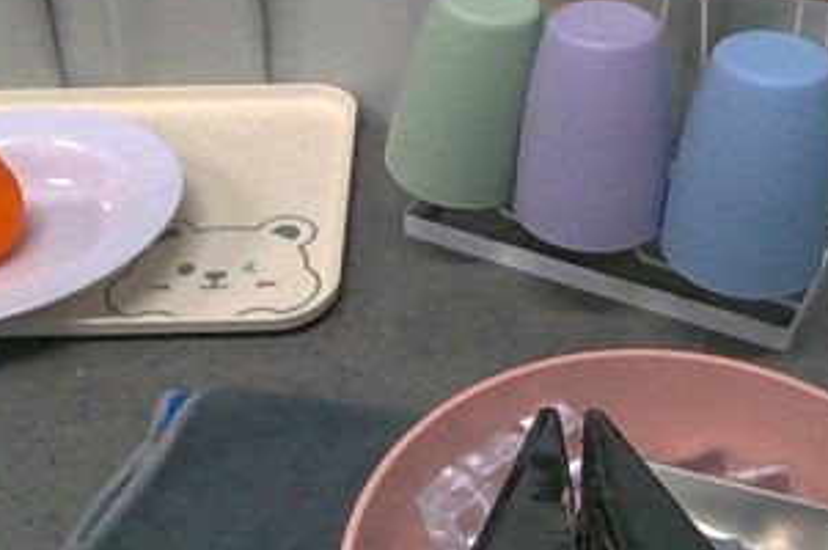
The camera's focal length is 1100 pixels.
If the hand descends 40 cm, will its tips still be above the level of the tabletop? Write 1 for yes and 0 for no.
0
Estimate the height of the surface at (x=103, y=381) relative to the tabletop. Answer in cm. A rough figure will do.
0 cm
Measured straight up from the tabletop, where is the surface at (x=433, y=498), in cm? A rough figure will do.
8 cm
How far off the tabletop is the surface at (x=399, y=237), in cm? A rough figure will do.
0 cm
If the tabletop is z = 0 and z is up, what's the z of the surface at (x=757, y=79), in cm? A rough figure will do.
16 cm
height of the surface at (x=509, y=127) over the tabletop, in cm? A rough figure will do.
10 cm
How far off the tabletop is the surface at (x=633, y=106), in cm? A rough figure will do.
13 cm
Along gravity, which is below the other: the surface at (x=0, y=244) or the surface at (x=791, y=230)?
The surface at (x=0, y=244)
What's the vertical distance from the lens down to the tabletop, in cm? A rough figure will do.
36 cm
